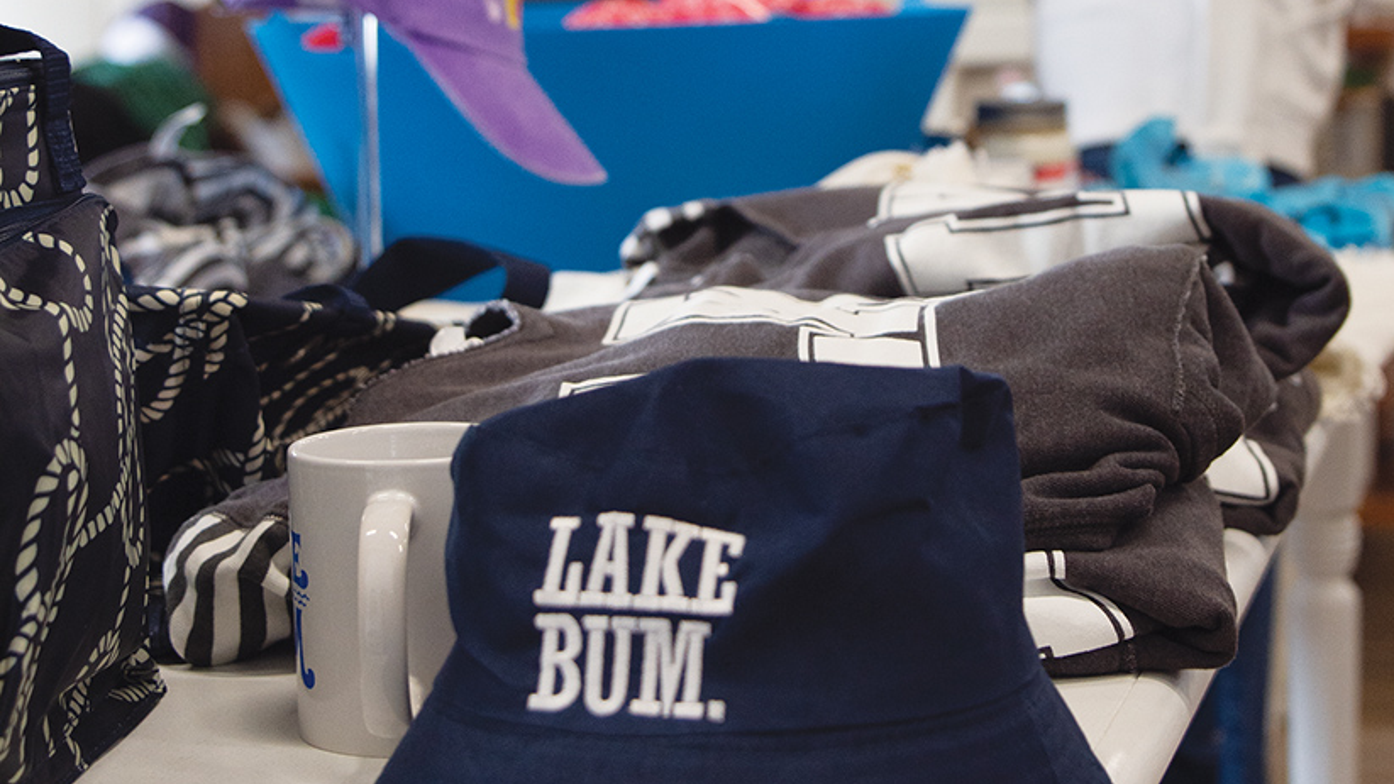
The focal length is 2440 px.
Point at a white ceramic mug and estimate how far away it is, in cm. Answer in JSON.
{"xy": [370, 578], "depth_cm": 84.4}
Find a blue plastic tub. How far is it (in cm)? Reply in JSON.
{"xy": [627, 117], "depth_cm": 169.8}
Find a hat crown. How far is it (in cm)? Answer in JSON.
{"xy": [742, 554], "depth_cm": 74.4}
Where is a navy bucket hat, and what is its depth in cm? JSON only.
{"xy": [732, 671], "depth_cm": 74.3}
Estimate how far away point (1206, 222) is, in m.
1.186
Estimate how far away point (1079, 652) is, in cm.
91.2
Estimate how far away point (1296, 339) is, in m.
1.182
